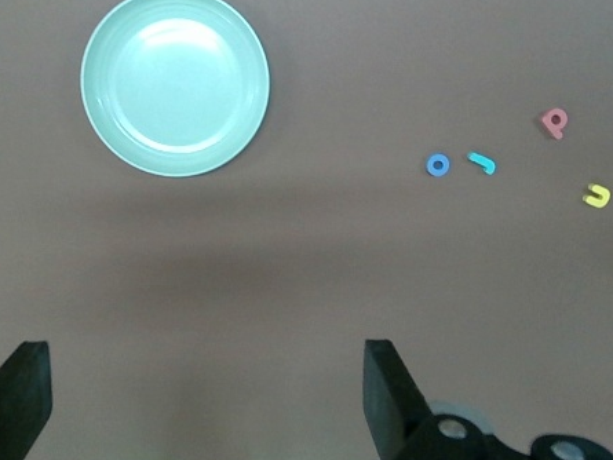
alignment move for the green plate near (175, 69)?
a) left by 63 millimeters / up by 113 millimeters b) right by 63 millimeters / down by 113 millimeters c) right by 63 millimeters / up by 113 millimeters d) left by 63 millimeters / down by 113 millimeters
a)
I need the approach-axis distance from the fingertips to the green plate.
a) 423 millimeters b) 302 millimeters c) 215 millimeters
a)
